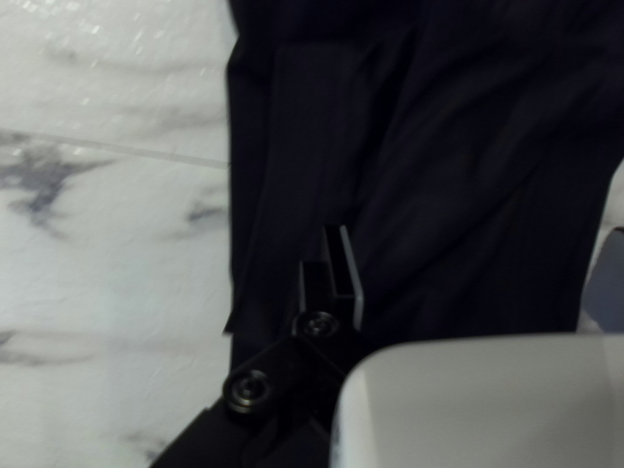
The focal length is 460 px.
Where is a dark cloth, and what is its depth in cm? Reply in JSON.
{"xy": [440, 117], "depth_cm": 20.8}
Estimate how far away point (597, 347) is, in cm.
7.8
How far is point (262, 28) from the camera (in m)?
0.196
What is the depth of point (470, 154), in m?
0.216
